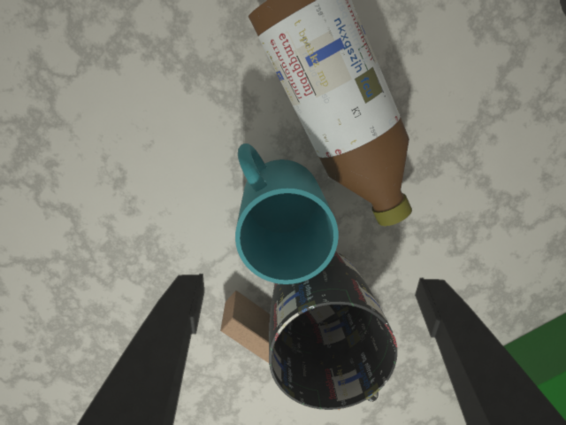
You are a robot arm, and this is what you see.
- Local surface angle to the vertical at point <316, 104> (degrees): 54 degrees
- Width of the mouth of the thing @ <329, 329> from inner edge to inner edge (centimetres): 9.1 cm
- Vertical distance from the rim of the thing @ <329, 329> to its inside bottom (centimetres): 10.3 cm
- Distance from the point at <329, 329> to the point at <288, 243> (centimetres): 10.8 cm
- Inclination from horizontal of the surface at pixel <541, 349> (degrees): 90 degrees
